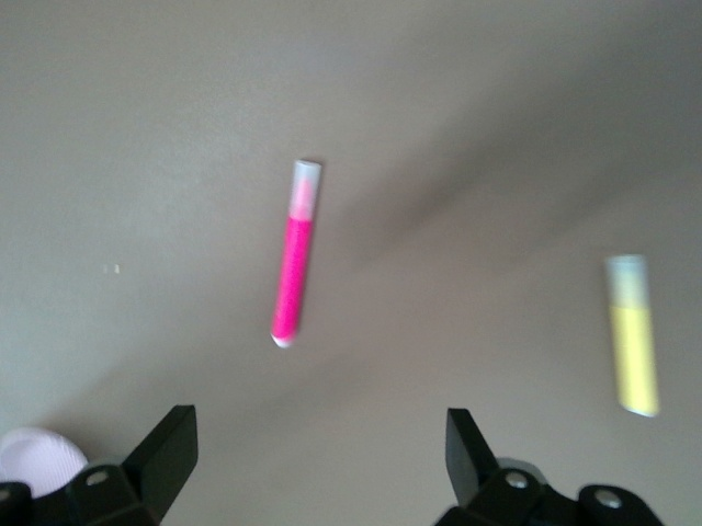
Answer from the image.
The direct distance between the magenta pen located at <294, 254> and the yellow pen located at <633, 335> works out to 25.1 cm.
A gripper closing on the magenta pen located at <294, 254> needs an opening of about 1.8 cm.
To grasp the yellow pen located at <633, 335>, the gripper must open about 3.0 cm.
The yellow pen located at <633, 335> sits 30.4 cm from the camera.
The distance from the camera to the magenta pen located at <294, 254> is 29.7 cm.
